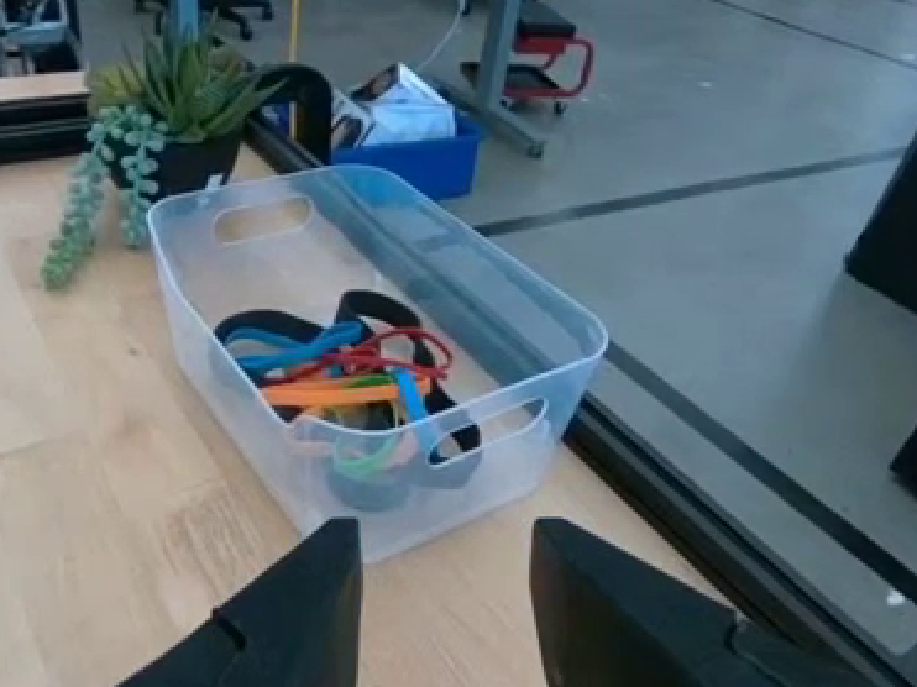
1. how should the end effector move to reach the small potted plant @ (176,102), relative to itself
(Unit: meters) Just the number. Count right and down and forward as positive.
[-0.127, -0.061, 0.426]
